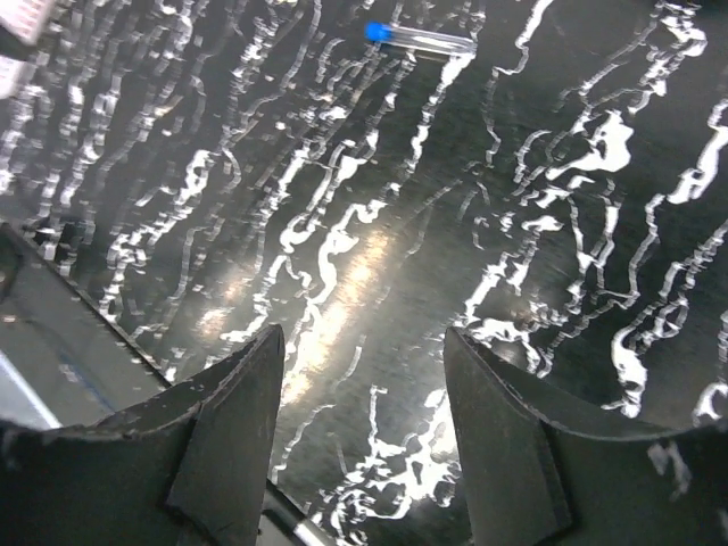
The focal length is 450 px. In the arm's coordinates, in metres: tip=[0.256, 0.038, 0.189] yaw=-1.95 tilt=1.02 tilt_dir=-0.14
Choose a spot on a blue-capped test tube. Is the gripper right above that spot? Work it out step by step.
Blue-capped test tube: at (393, 34)
Going straight down, the gripper lands at: (458, 330)
Offset right in the picture ≈ -0.043 m
Offset up in the picture ≈ 0.234 m
Picture right, in the arm's axes = (cos(yaw), sin(yaw)) = (cos(-1.95), sin(-1.95)) = (-0.370, -0.929)
Picture up, in the arm's axes = (-sin(yaw), cos(yaw)) = (0.929, -0.370)
Move = offset right · picture right + offset up · picture up = -0.043 · (-0.370, -0.929) + 0.234 · (0.929, -0.370) = (0.233, -0.047) m
New position = tip + move = (0.256, 0.038) + (0.233, -0.047) = (0.489, -0.009) m
Distance to move = √(0.233² + (-0.047)²) = 0.238 m
Lined up (within 0.02 m)? 0.238 ≥ 0.02, so no
